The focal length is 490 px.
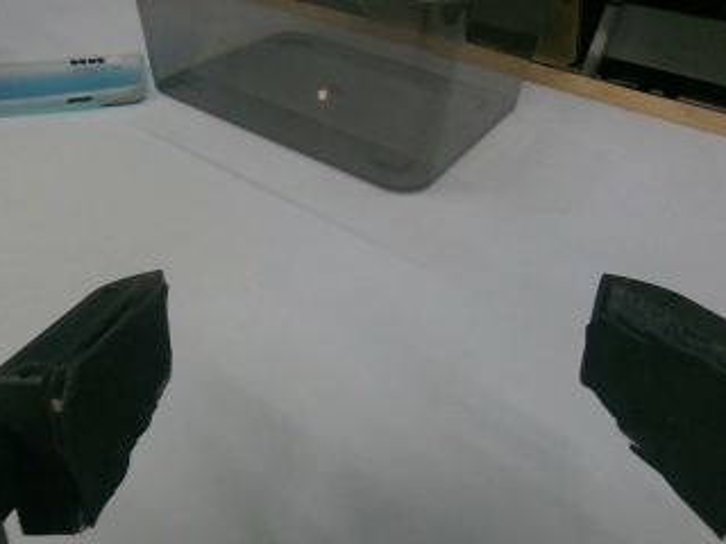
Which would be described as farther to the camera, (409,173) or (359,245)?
(409,173)

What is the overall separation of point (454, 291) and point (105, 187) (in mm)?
193

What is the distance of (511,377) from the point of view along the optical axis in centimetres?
19.4

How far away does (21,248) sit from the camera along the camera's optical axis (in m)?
0.221

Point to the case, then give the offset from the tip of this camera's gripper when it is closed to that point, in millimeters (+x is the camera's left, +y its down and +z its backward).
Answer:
(28, 87), offset (238, -138, -218)

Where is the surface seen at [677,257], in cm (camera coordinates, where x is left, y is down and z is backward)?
(-15.4, -0.7, -25.4)

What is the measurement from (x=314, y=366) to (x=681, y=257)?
19.2 cm

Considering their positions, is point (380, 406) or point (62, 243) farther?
point (62, 243)

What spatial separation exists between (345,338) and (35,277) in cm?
14.2

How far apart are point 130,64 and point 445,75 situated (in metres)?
0.271

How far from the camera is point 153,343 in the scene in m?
0.080

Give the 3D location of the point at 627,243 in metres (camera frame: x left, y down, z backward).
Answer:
(-0.133, -0.014, -0.259)

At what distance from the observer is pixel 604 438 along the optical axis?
0.179 meters

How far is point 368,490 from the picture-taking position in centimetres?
15.8

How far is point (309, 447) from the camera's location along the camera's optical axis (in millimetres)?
166

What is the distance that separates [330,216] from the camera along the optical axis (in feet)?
0.838

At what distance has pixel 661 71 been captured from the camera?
1.520 metres

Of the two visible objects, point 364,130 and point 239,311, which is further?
point 364,130
